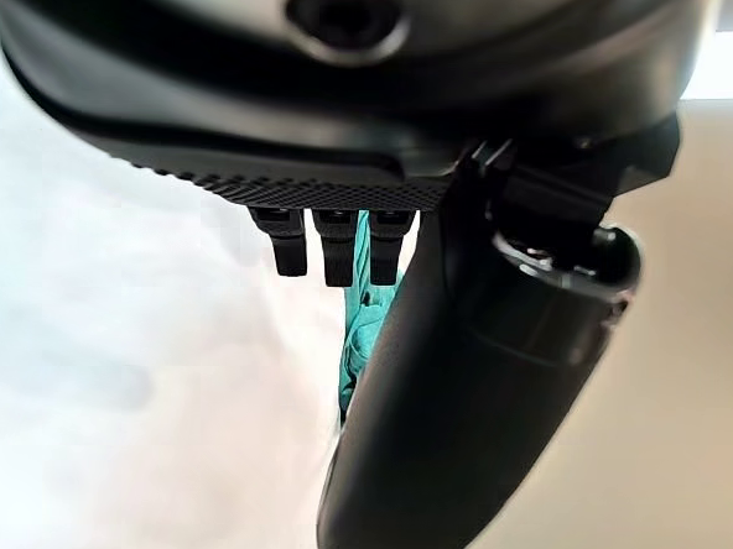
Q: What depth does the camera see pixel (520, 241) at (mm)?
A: roughly 60 mm
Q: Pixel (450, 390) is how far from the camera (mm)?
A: roughly 61 mm
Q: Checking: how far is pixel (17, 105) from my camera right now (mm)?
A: roughly 181 mm
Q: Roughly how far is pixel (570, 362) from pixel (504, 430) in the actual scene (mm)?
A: roughly 15 mm
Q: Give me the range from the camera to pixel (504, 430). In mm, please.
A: roughly 61 mm
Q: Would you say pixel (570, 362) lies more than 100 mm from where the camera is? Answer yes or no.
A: no
